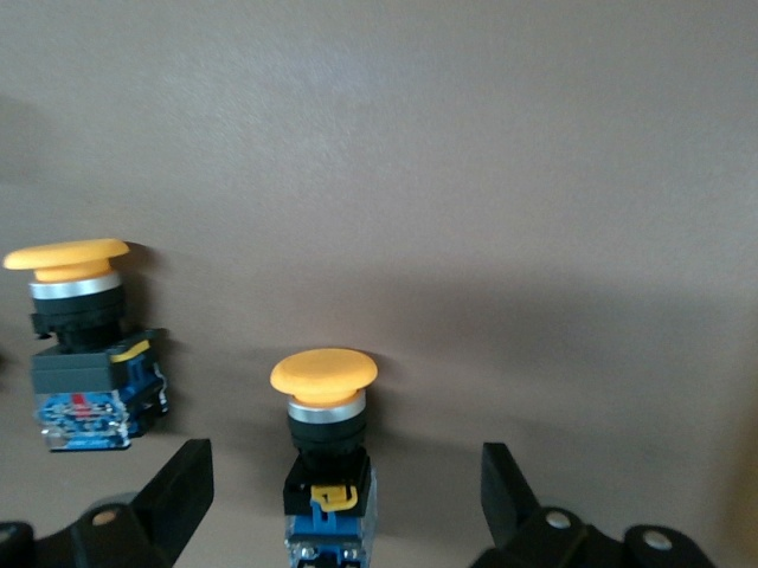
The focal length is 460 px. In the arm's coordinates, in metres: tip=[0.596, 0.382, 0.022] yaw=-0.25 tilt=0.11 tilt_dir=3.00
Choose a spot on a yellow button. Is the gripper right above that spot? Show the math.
Yellow button: pixel (327, 456)
Going straight down, the gripper lands at: (352, 449)
Gap right in the image ≈ -0.009 m
Gap up in the image ≈ -0.001 m
Image right, in the arm's axes = (cos(yaw), sin(yaw)) = (cos(-0.25), sin(-0.25)) = (0.969, -0.247)
Image up, in the arm's axes = (-sin(yaw), cos(yaw)) = (0.247, 0.969)
Move = gap right × image right + gap up × image up = -0.009 × (0.969, -0.247) + (-0.001) × (0.247, 0.969) = (-0.009, 0.001) m
Goal = tip + move = (0.596, 0.382) + (-0.009, 0.001) = (0.587, 0.383) m
Distance to move = √((-0.009)² + 0.001²) = 0.009 m
Lined up (within 0.02 m)? 0.009 < 0.02, so yes
